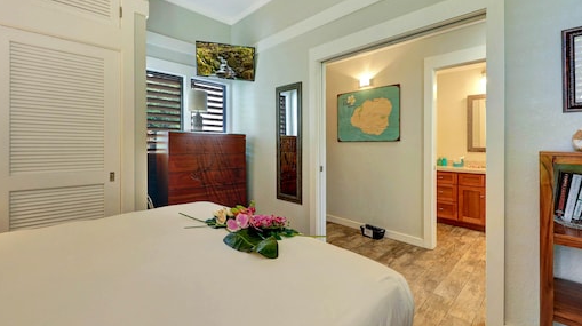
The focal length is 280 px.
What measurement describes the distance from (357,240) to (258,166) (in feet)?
5.08

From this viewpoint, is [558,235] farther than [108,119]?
No

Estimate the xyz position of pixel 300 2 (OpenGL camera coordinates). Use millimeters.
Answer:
(113, 1645, -2962)

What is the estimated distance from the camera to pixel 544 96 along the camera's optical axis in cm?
139

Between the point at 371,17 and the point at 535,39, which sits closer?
the point at 535,39

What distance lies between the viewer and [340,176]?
13.7 ft

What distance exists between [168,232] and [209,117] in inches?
102

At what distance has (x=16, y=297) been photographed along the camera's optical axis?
2.60 ft

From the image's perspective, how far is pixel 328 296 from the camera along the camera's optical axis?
731 mm

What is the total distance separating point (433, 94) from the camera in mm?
3062

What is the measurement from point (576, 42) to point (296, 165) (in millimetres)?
2291

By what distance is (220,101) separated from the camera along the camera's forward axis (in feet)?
12.5

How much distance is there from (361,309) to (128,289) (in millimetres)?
647

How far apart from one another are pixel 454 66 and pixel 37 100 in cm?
359

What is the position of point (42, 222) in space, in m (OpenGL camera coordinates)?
(-1.68, -0.41, -2.04)

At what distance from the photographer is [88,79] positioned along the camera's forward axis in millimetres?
2182

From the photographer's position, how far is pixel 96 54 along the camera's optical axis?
2213 millimetres

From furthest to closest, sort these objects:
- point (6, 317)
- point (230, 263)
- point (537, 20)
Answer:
point (537, 20), point (230, 263), point (6, 317)

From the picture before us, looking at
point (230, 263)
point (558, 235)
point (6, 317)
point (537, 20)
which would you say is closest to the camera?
point (6, 317)

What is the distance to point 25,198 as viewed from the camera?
6.52 ft

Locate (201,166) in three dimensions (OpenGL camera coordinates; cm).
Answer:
(-93, -5, -306)

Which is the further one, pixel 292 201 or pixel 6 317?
pixel 292 201

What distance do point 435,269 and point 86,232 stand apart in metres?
2.68
